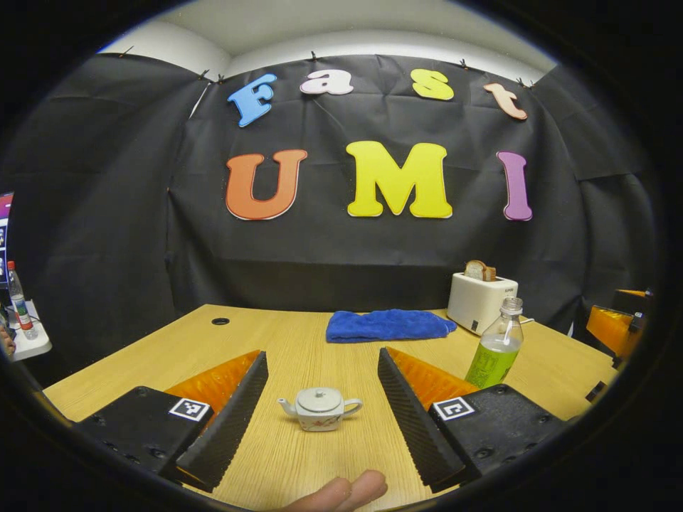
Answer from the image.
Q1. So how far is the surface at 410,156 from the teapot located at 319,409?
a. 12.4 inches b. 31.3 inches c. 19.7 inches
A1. b.

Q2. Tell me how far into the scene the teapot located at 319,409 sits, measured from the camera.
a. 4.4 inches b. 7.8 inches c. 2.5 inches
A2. b.

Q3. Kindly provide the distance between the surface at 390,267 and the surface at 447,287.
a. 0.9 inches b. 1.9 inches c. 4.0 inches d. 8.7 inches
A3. d.

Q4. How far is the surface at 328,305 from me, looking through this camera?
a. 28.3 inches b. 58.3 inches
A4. a.

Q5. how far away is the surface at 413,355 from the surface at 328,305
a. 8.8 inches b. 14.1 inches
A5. b.

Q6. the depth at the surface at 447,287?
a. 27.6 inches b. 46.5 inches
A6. a.

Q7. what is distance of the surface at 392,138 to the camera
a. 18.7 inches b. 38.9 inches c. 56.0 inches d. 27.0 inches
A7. d.

